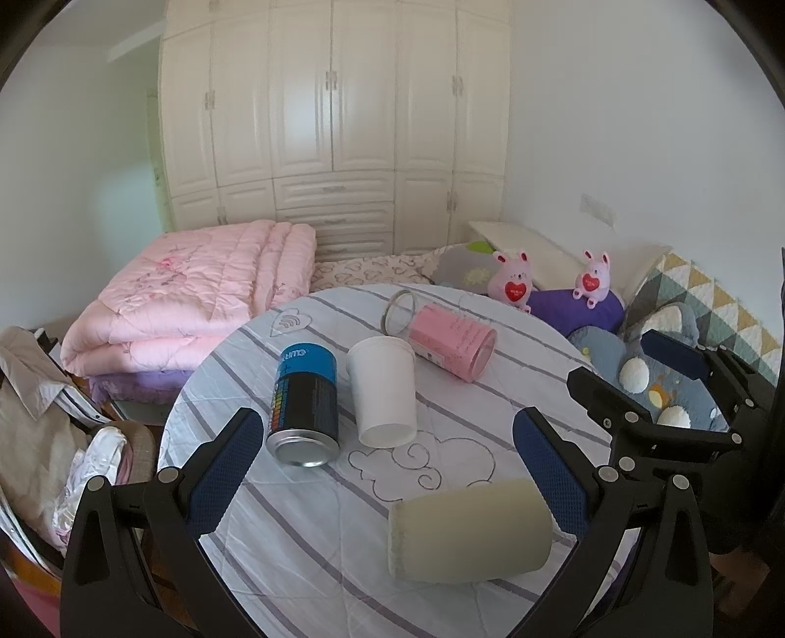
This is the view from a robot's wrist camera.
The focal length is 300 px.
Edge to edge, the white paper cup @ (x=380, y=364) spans 2.2 inches.
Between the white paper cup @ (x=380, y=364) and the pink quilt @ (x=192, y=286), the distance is 34.9 inches.
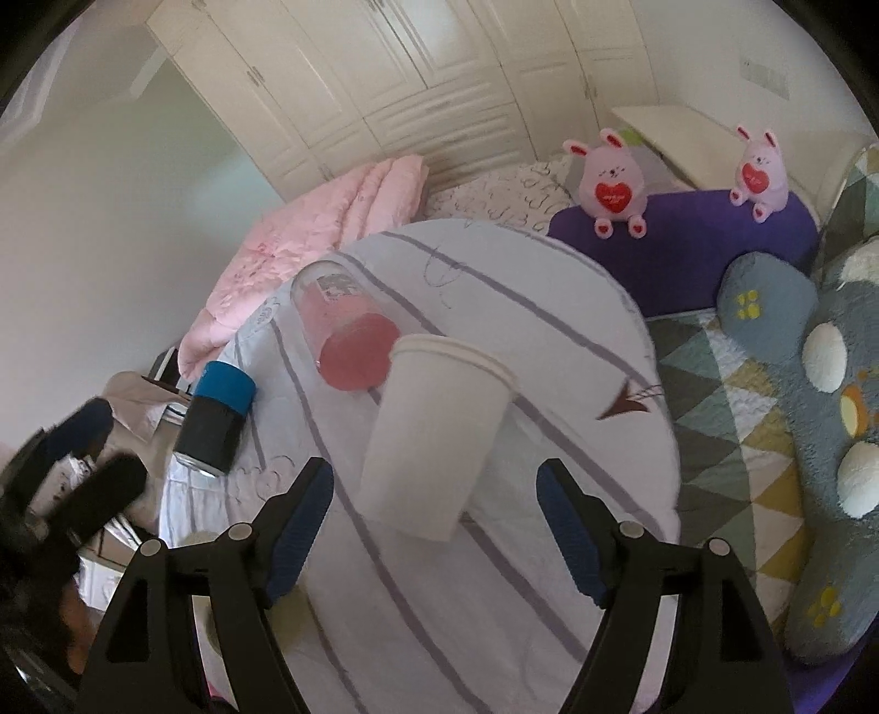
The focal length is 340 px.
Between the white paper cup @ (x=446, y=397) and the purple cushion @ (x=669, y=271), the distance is 19.8 inches.
